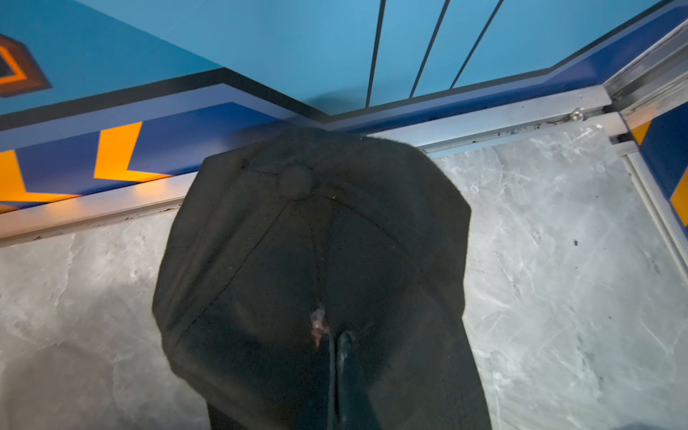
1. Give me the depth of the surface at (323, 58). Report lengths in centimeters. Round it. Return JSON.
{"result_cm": 15}
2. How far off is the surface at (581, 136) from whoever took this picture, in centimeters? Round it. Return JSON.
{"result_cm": 21}
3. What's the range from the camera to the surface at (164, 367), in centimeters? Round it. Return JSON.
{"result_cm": 17}
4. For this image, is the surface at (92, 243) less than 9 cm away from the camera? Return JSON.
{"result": false}
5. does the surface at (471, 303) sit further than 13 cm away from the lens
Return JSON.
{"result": true}
